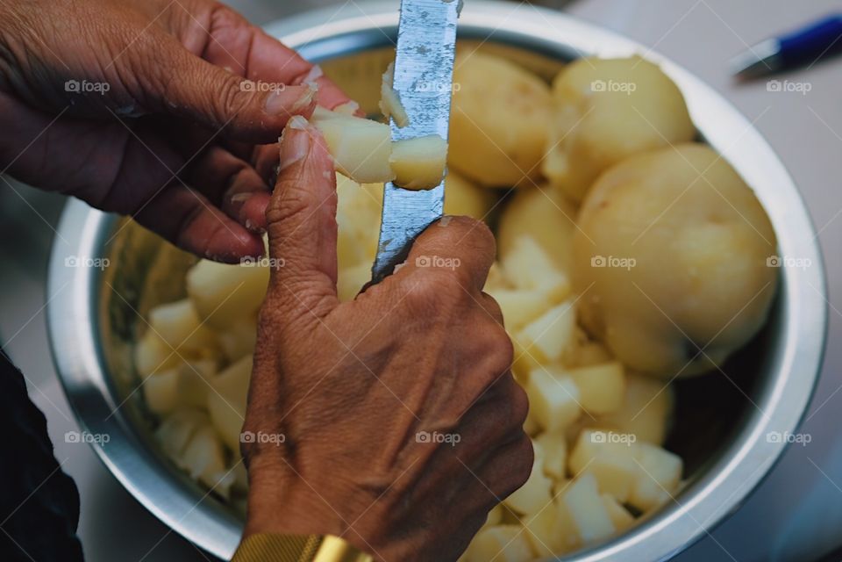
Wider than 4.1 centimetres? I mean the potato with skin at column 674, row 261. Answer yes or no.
yes
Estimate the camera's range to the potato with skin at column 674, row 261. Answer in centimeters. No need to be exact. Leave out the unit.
37
